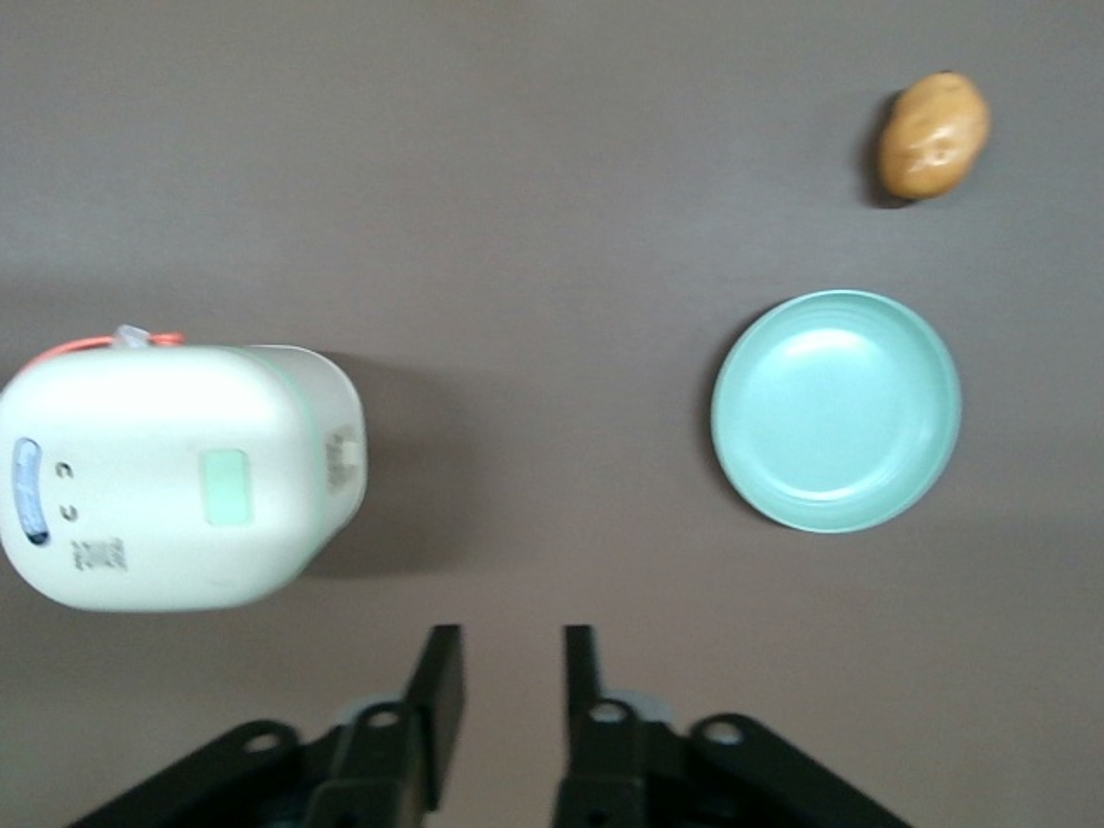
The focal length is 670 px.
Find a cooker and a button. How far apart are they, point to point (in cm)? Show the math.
Cooker: at (175, 475), depth ≈ 37.8 cm
Button: at (226, 485), depth ≈ 38.2 cm
Gap in the image plane ≈ 2.9 cm
Depth gap = 38.2 - 37.8 = 0.4 cm
Total distance = sqrt(gap in the image plane^2 + depth gap^2) = sqrt(2.9^2 + 0.4^2) = 2.9 cm
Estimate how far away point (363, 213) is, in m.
0.539
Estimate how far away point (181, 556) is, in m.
0.388
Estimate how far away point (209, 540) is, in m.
0.387
